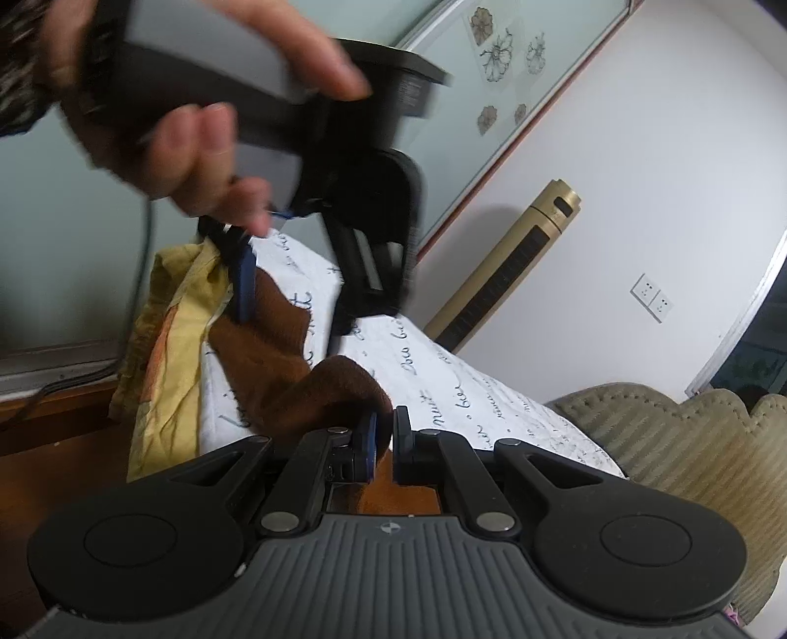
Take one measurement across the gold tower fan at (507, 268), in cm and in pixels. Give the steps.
Physical span ≈ 12.4 cm
Edges: (489, 253), (521, 280)
Span in the image = √((521 - 489)² + (280 - 253)²) = 42 px
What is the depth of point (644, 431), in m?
1.03
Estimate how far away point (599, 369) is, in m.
1.14
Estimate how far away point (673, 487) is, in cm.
98.4
